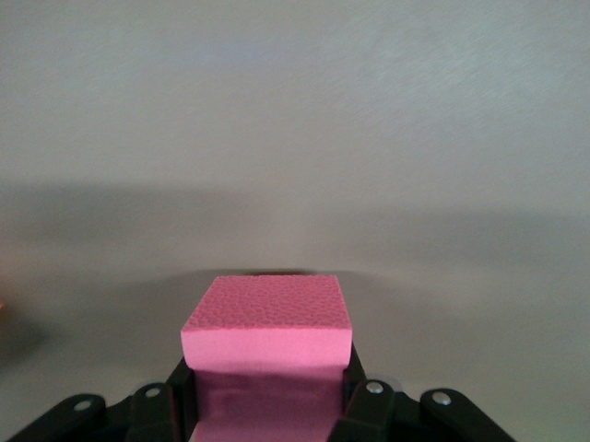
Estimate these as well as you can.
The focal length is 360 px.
(1) Is it more than 400 millimeters from the camera to the point at (x=113, y=170)? Return a boolean.
Solution: False
(2) please estimate depth for the point at (x=90, y=139)
Measure in millimetres. No need to be exact. Leave out the unit.
Solution: 182
(3) Is the point at (x=359, y=97) nearer to the point the photo was taken from than the red block @ (x=267, y=322)? Return a boolean.
Solution: False
